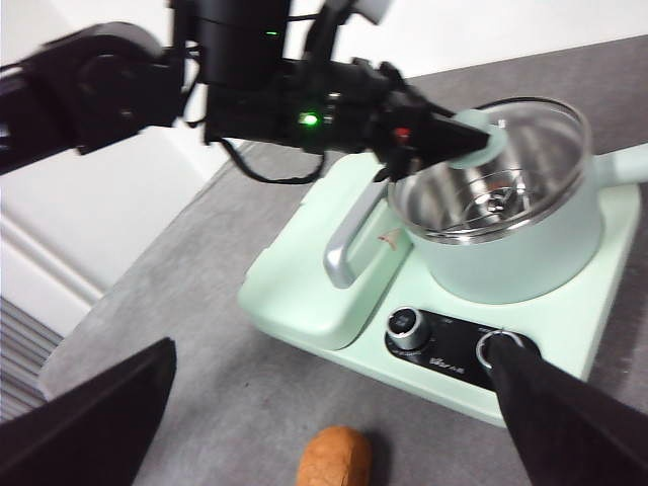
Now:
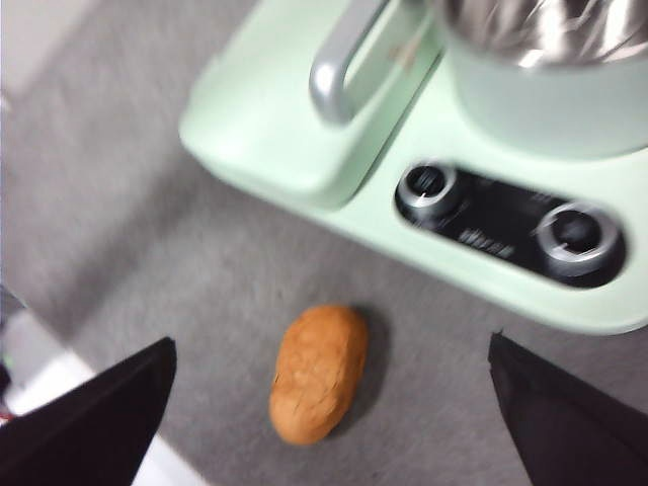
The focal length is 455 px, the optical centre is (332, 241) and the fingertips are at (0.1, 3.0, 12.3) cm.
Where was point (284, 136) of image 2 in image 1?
[308, 295]
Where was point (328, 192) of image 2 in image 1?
[337, 333]
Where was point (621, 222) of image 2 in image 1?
[537, 342]
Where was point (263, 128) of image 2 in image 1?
[294, 291]
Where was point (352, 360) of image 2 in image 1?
[357, 471]
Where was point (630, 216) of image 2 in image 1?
[543, 337]
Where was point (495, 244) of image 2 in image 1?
[453, 365]
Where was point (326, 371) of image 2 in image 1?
[334, 477]
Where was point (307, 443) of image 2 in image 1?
out of view
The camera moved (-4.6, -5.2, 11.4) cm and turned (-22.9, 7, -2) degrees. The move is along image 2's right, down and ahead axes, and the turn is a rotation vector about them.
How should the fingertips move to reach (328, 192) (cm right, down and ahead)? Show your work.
In image 1: (337, 333)
Lens distortion: small
With the camera's turn undone = (337, 333) rotated by (22.9, -7, 2) degrees = (280, 148)
Parallax in x = 280 - 328 = -48 px
Pixels from centre = 280 - 332 = -52 px
Depth = (focal length * move right - pixels from centre * move ahead) / parallax = (455 * (-4.6) - (-52) * 11.4) / (-48) = (-2093 - (-592.8)) / (-48) = -1500.2 / (-48) = 31.3 cm
Right of the camera = (x - centre x) * depth / focal length = (328 - 332) * 31.3 / 455 = -0.3 cm
Down from the camera = (y - centre y) * depth / focal length = (192 - 241) * 31.3 / 455 = -3.4 cm
From the fingertips = (right, down, depth) - fingertips = (-0.3, -3.4, 31.3) - (0.1, 3.0, 12.3) = (-0.4, -6.4, 19.0) cm
Between the fingers? no
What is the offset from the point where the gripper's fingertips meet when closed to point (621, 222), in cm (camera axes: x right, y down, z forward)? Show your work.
In image 1: (537, 342)
Lens distortion: small
With the camera's turn undone = (537, 342) rotated by (22.9, -7, 2) degrees = (471, 163)
Parallax in x = 471 - 621 = -150 px
Pixels from centre = 471 - 332 = 139 px
Depth = (focal length * move right - pixels from centre * move ahead) / parallax = (455 * (-4.6) - 139 * 11.4) / (-150) = (-2093 - 1584.6) / (-150) = -3677.6 / (-150) = 24.5 cm
Right of the camera: about 15.4 cm
Down from the camera: about -1.0 cm
From the fingertips = (right, down, depth) - fingertips = (15.4, -1.0, 24.5) - (0.1, 3.0, 12.3) = (15.3, -4.0, 12.2) cm
Between the fingers? no
